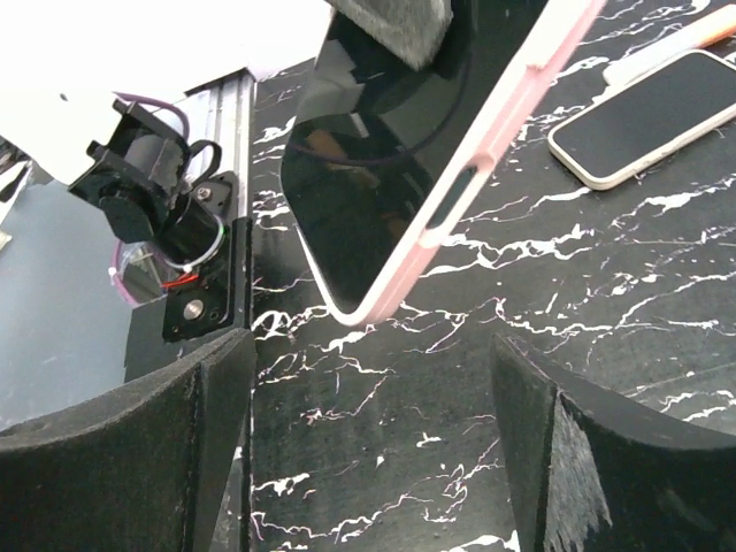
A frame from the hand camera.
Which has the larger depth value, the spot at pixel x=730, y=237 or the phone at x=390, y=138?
The spot at pixel x=730, y=237 is farther.
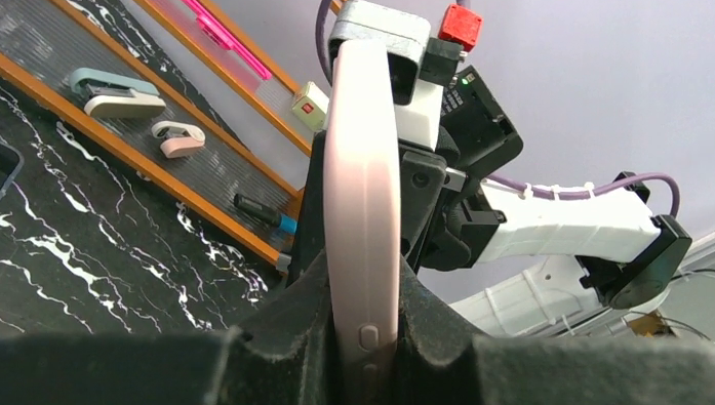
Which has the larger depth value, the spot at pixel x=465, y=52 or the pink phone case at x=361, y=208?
The spot at pixel x=465, y=52 is farther.
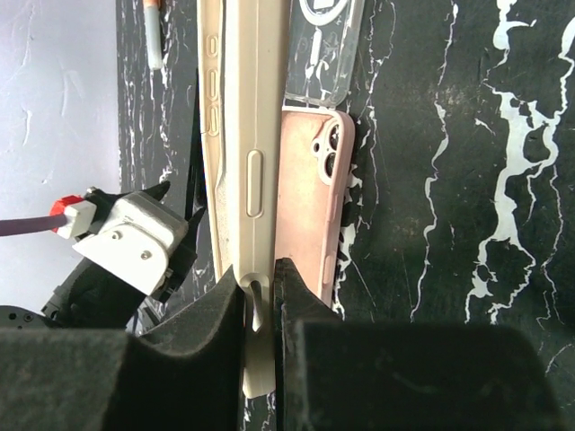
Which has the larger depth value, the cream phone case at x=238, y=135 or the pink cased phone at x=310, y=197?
The pink cased phone is farther.
